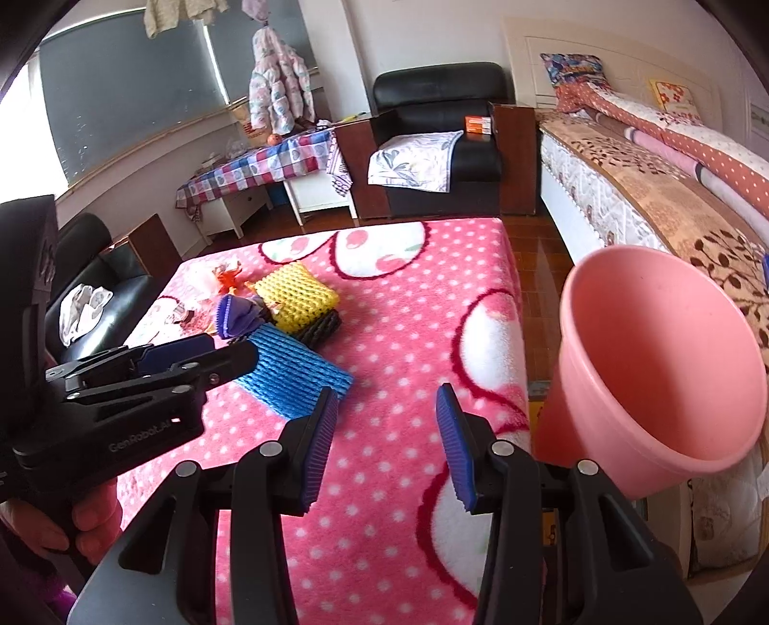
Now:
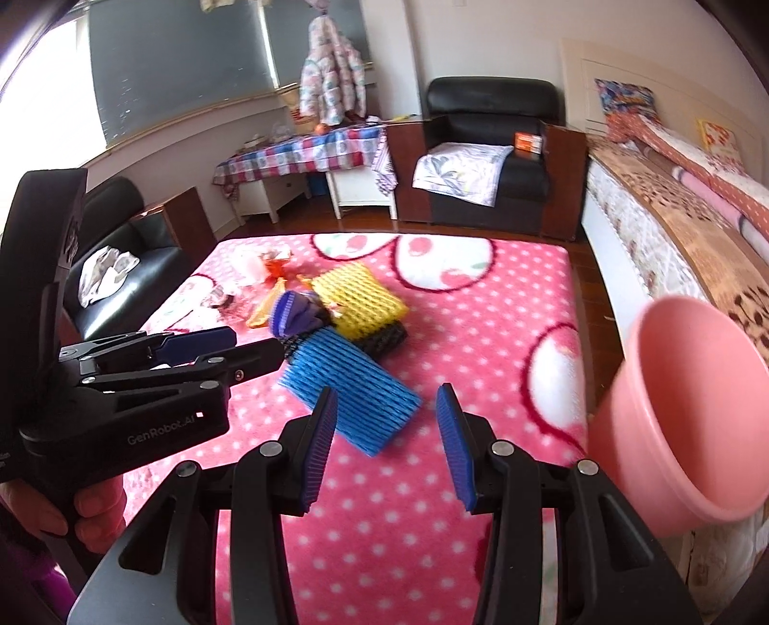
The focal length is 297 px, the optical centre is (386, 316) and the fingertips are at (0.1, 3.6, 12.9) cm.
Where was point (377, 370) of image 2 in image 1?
[312, 356]
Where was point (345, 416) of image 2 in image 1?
[285, 400]
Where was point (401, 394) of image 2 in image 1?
[334, 375]
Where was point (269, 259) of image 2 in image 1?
[221, 272]
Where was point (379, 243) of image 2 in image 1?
[320, 242]
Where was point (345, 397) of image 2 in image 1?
[284, 383]
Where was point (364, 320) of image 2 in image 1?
[299, 313]
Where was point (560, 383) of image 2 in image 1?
[492, 347]
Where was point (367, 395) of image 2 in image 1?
[304, 380]
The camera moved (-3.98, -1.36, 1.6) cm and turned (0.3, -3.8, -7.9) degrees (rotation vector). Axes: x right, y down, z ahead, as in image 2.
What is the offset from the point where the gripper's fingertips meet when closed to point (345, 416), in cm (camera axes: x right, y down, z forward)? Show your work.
Match in image 1: (285, 400)
Lens distortion: too large to triangulate
Estimated depth ~ 18.2 cm
Right of the camera ~ -2.6 cm
Down from the camera ~ 6.4 cm
From the fingertips = (right, down, depth) - fingertips = (-2.6, 6.4, 18.2) - (0.1, 3.6, 12.9) = (-2.7, 2.8, 5.3) cm
Between the fingers? no
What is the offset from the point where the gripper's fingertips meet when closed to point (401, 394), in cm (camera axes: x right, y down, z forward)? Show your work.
Match in image 1: (334, 375)
Lens distortion: small
Corrected for the turn = (334, 375) rotated by (-0.3, 3.8, 7.9) degrees = (346, 370)
Disparity in x = 346 - 401 = -55 px
Pixels from centre = 346 - 386 = -40 px
Depth = (focal length * move right - pixels from centre * move ahead) / disparity = (297 * (-3.98) - (-40) * 1.6) / (-55) = (-1182.06 - (-64)) / (-55) = -1118.06 / (-55) = 20.3 cm
Right of the camera = (x - centre x) * depth / focal length = (401 - 386) * 20.3 / 297 = 1.0 cm
Down from the camera = (y - centre y) * depth / focal length = (394 - 316) * 20.3 / 297 = 5.3 cm
From the fingertips = (right, down, depth) - fingertips = (1.0, 5.3, 20.3) - (0.1, 3.6, 12.9) = (0.9, 1.7, 7.4) cm
Between the fingers? no
